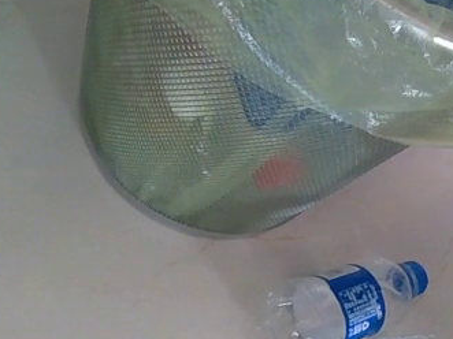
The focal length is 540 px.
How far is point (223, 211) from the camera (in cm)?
36.2
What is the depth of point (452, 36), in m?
0.166
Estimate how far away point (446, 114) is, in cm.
22.7
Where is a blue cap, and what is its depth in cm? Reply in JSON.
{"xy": [419, 279], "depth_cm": 44.4}
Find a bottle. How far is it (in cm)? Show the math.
Pixel: (333, 309)
Endpoints: (328, 272), (363, 338)
Size in the image = √((363 − 328)² + (338 − 272)²) = 75 px
Real size ≈ 5.2 cm
Distance = focal length × real size / size in the image = 540 × 5.2 / 75 = 37.4 cm
